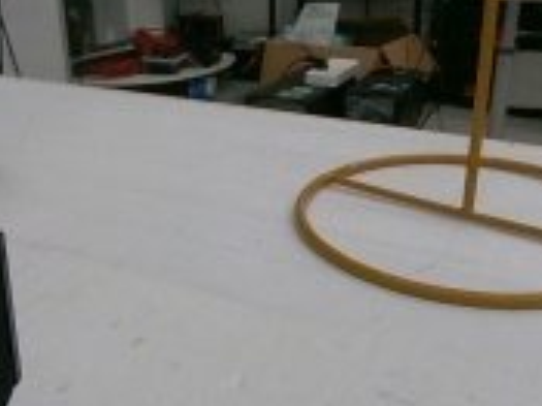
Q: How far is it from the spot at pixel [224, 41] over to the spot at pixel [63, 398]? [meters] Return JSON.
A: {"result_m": 3.322}
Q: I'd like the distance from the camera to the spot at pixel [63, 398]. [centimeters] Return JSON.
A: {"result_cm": 20.1}
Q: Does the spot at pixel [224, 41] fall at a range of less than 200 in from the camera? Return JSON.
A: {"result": true}
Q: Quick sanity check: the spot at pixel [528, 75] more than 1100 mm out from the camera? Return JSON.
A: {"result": true}
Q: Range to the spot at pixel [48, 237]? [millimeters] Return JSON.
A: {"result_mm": 307}
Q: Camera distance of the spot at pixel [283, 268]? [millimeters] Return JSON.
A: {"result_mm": 280}
